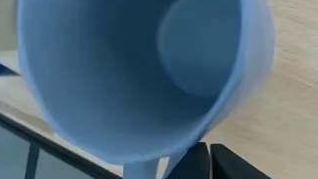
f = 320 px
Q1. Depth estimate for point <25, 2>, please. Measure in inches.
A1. About 4.6 in

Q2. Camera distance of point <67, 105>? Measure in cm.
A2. About 11.9 cm

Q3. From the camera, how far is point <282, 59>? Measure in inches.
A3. About 6.8 in

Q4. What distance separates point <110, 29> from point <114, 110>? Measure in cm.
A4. About 4.1 cm

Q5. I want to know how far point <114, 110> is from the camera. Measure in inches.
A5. About 5.2 in

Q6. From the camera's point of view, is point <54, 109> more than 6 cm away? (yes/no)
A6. Yes

